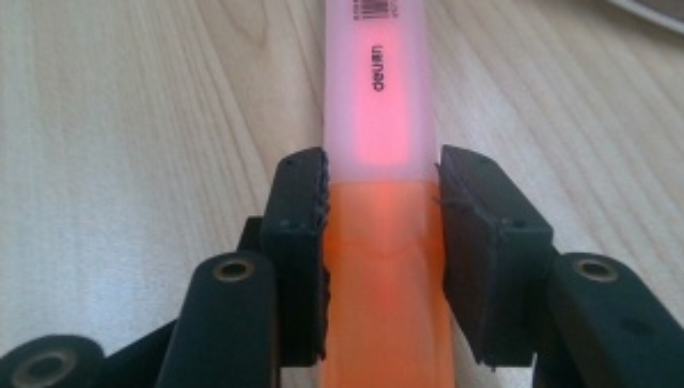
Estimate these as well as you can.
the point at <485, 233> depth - 0.071 m.
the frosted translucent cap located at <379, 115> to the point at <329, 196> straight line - 0.019 m.
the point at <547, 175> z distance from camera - 0.123 m.
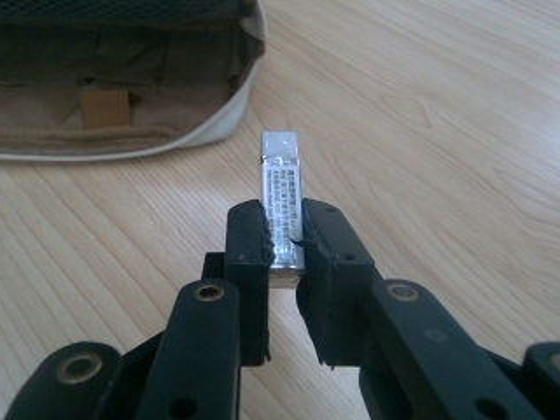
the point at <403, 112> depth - 0.212 m.
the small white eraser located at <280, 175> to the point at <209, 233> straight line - 0.090 m.
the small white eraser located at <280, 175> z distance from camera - 0.093 m.
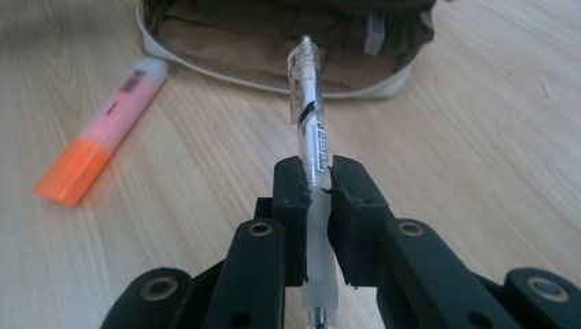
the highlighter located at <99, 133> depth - 0.188 m.
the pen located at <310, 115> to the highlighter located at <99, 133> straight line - 0.150 m.
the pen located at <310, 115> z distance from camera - 0.111 m.
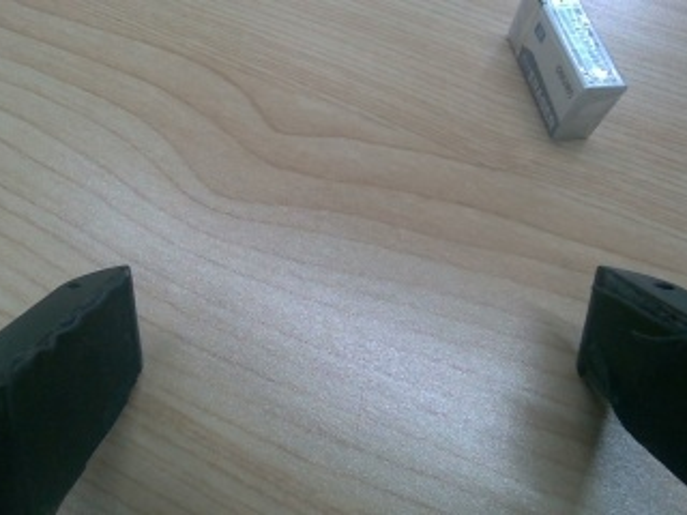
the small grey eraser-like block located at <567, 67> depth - 0.117 m.
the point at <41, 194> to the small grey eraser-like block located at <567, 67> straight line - 0.135 m.
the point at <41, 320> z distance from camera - 0.063 m.
